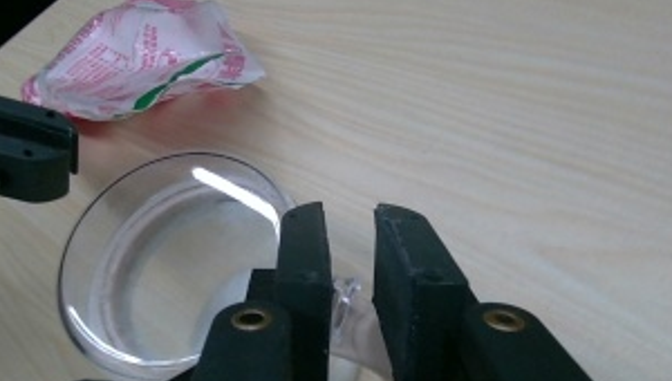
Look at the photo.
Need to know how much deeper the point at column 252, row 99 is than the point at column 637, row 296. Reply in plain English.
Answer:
The depth of the point at column 252, row 99 exceeds that of the point at column 637, row 296 by 12.2 cm.
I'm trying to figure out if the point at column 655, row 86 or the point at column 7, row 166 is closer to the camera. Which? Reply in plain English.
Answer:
The nearer to the camera, of the point at column 655, row 86 and the point at column 7, row 166, is the point at column 7, row 166.
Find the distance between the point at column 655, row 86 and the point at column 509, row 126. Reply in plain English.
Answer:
Measured in 3D, the distance from the point at column 655, row 86 to the point at column 509, row 126 is 7.8 cm.
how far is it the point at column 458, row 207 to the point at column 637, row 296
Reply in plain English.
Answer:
The distance of the point at column 458, row 207 from the point at column 637, row 296 is about 8.6 cm.
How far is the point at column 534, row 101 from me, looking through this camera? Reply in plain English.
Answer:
The photo places the point at column 534, row 101 at a depth of 28.3 cm.
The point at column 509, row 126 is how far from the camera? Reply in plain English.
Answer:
From where the picture was taken, the point at column 509, row 126 is about 27.7 cm away.
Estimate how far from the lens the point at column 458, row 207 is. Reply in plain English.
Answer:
The camera is separated from the point at column 458, row 207 by 25.4 cm.
